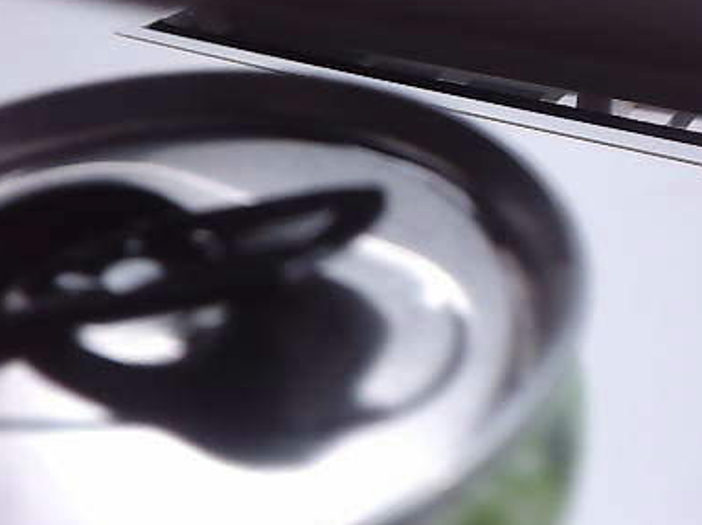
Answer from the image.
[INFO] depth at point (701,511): 21 centimetres
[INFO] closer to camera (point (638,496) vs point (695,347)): point (638,496)
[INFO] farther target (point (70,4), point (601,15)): point (70,4)
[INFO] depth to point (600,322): 27 centimetres
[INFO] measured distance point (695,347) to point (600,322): 3 centimetres
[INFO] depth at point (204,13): 57 centimetres
